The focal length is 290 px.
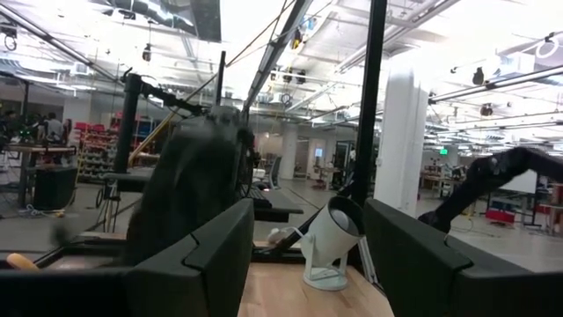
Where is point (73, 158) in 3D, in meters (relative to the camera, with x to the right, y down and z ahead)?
(-3.146, -0.033, 4.211)

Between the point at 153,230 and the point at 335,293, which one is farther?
the point at 335,293

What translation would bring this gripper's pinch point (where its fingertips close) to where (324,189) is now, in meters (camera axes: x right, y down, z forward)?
(0.739, 0.515, 5.227)

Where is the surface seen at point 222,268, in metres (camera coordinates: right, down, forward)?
(-0.015, 0.026, 0.068)

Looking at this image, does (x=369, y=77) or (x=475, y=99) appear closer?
(x=369, y=77)

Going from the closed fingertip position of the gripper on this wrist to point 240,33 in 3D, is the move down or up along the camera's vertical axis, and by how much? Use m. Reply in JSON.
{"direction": "up", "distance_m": 1.763}

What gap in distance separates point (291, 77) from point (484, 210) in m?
4.299

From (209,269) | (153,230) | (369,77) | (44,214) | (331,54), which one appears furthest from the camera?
(331,54)

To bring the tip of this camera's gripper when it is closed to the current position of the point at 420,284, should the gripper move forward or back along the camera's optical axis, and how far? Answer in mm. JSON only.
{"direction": "back", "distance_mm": 40}

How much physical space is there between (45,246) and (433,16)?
4524 mm

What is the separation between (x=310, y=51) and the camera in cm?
453.0

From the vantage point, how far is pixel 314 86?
535.3 cm

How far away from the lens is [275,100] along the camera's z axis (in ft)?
18.070

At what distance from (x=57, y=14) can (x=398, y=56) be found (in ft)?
15.259

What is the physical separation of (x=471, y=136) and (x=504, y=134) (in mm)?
528

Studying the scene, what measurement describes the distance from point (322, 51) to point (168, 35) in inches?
90.90

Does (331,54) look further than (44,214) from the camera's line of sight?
Yes

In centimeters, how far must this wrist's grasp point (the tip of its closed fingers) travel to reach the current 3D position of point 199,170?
15.6

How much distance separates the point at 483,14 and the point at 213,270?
4292 mm

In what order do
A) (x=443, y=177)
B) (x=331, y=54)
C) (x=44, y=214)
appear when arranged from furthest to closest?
(x=443, y=177) → (x=331, y=54) → (x=44, y=214)

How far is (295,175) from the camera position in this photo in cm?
554.8

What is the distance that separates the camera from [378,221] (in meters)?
0.091

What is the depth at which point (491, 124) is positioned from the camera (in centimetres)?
515.0

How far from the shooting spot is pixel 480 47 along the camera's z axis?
388.4cm

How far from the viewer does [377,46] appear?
786 millimetres

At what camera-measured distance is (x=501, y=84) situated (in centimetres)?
422.6

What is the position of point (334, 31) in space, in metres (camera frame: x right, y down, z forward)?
(0.683, -1.751, 3.826)
